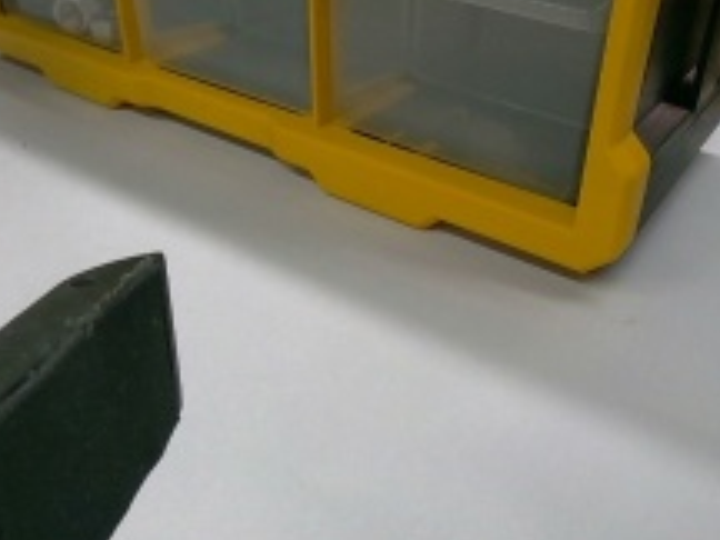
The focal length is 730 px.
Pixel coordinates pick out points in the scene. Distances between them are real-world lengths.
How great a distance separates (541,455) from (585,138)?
0.11 m

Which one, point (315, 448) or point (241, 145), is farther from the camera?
point (241, 145)

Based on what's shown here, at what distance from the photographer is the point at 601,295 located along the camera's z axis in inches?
9.81

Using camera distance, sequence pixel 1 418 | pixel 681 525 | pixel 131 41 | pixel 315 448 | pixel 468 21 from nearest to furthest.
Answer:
pixel 1 418 < pixel 681 525 < pixel 315 448 < pixel 468 21 < pixel 131 41

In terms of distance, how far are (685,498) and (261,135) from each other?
0.731ft

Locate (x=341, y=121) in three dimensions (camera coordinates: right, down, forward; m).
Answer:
(-0.007, -0.062, 0.303)

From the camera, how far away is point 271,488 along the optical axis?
0.616ft

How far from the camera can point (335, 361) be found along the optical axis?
22.5cm

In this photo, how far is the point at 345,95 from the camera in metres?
0.30

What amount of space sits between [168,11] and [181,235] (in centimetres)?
12.3

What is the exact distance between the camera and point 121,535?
0.18 meters

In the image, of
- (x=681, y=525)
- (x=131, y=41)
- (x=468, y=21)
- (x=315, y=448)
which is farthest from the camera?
(x=131, y=41)

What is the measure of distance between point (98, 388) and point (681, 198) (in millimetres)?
285

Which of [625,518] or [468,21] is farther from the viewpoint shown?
[468,21]

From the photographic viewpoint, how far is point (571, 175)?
9.74 inches

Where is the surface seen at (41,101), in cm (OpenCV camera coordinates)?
(-16.3, -8.8, 38.9)

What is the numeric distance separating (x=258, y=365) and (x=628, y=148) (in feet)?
0.44

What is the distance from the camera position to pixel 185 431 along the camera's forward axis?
0.20 meters

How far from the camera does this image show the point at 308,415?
20.8 centimetres

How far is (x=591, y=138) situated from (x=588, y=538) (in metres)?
0.12

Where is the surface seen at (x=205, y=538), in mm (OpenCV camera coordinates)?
(-36, 63, 177)

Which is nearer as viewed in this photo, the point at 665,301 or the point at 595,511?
the point at 595,511

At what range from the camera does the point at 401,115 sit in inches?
11.18
